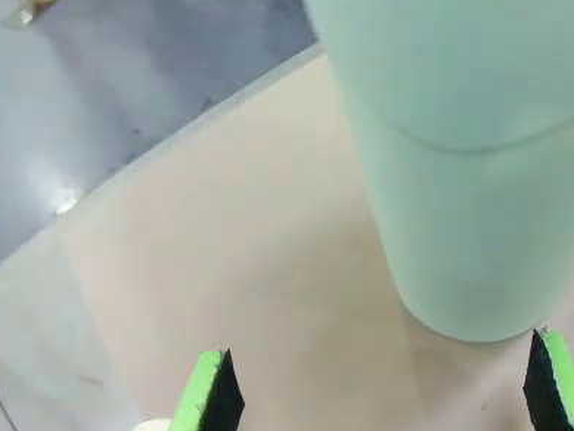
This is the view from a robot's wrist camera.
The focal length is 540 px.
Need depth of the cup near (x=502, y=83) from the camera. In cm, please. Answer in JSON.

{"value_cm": 7.8}

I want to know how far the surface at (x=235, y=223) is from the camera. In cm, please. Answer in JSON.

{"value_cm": 23.6}

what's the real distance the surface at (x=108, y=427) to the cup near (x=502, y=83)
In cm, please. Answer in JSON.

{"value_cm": 134.1}

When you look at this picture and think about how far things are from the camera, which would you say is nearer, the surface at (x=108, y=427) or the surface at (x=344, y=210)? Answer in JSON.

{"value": "surface at (x=344, y=210)"}

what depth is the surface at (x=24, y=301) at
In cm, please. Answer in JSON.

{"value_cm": 149.5}

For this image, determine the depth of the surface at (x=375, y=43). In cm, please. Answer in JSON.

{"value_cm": 8.5}

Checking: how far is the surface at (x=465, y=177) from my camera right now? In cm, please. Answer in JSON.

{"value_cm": 10.2}

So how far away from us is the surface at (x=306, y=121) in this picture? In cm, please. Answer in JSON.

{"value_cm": 26.2}

